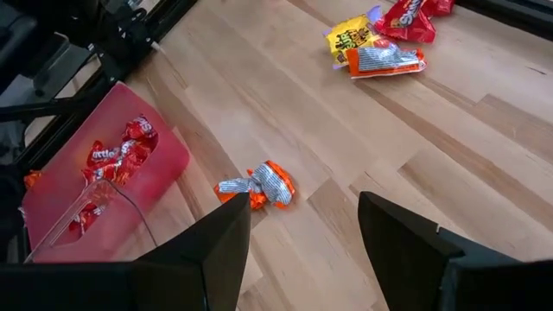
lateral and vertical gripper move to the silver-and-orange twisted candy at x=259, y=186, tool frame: 0.037 m to the left and 0.092 m down
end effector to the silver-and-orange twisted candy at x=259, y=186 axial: 0.197 m
